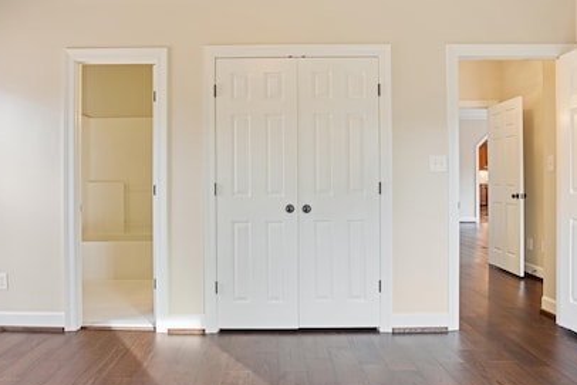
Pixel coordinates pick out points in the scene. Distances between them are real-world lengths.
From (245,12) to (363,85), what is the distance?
42.0 inches

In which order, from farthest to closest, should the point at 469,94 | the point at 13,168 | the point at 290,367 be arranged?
1. the point at 469,94
2. the point at 13,168
3. the point at 290,367

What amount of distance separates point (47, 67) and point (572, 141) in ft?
13.0

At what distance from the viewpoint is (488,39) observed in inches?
150

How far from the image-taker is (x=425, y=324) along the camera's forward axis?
12.4 feet

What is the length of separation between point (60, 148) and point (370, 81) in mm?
2432

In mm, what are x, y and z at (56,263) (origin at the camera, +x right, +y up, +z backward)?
(-1805, -550, -3651)

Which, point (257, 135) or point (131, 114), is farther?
point (131, 114)

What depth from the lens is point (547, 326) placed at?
12.9 feet

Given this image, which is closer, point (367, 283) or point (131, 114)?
point (367, 283)

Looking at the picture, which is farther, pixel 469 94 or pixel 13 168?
pixel 469 94

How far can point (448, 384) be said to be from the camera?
2811mm

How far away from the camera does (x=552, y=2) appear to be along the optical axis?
12.6 ft

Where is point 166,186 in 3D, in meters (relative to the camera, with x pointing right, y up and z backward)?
(-0.93, 0.04, -3.65)

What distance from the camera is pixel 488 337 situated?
3.66 meters

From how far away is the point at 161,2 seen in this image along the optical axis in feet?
12.0

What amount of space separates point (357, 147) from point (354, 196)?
0.38 meters

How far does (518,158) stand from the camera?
5.75 metres

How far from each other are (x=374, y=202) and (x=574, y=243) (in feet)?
4.73

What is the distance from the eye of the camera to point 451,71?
3782 millimetres

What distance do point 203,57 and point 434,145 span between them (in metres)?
1.89

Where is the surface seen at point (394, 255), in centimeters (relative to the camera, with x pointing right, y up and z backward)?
(80, -48, -379)

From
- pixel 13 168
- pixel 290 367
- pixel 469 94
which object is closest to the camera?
pixel 290 367
